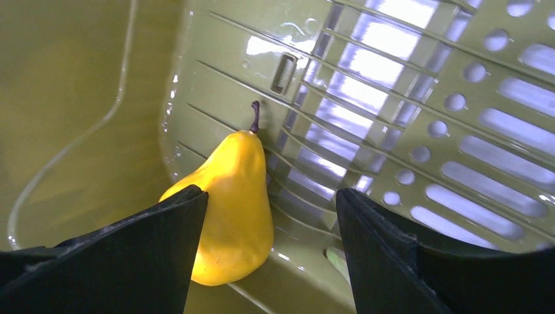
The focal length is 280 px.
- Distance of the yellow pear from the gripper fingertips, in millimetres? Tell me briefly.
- About 34 mm from the yellow pear.
